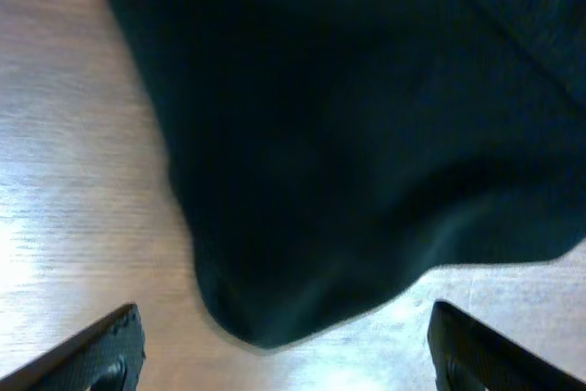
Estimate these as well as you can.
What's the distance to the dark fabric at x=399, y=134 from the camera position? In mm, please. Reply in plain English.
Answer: The distance from the camera to the dark fabric at x=399, y=134 is 105 mm.
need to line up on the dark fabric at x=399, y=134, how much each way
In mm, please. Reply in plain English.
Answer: Aiming the tool tip at the dark fabric at x=399, y=134 without moving forward requires 34 mm right and 43 mm up.
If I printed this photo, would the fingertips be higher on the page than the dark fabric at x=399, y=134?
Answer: No.
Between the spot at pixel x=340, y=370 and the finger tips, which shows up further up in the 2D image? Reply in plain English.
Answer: In the 2D image, the finger tips appear further up.
